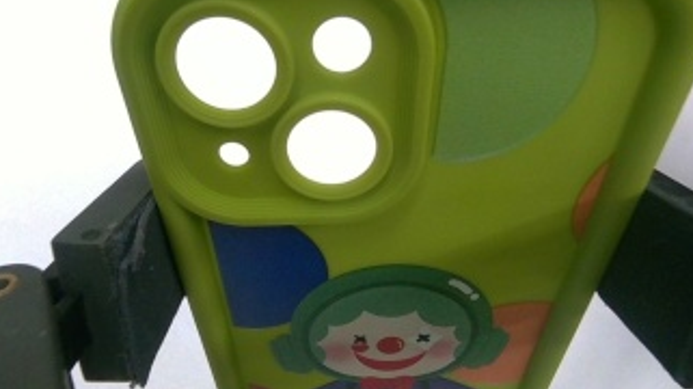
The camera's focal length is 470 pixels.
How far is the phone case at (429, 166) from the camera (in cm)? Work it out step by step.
Physical span ~ 7.9 cm
Endpoints: (145, 166), (653, 166)
Span in the image = 653 - 145 = 508 px
Depth = focal length * physical span / span in the image = 470 * 7.9 / 508 = 7.3 cm
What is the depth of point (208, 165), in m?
0.072
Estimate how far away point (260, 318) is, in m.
0.090
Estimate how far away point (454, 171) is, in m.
0.073
